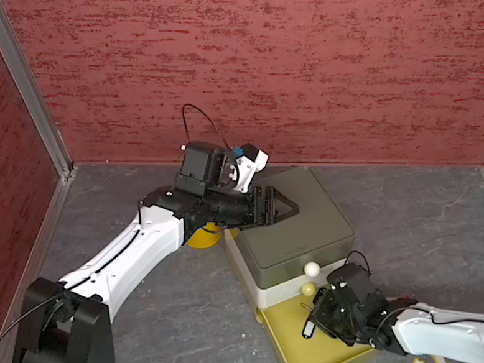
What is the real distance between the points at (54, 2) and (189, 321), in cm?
71.2
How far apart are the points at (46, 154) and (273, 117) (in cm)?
60.9
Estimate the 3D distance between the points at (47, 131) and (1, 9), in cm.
30.8
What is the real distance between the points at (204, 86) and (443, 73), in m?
0.558
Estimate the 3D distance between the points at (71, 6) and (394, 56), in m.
0.696
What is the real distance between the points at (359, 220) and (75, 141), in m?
0.780
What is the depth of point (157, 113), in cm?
113.8
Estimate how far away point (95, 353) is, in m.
0.471
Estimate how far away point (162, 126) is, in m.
1.170
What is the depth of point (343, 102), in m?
1.112
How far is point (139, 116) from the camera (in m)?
1.150
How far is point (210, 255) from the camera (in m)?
1.050
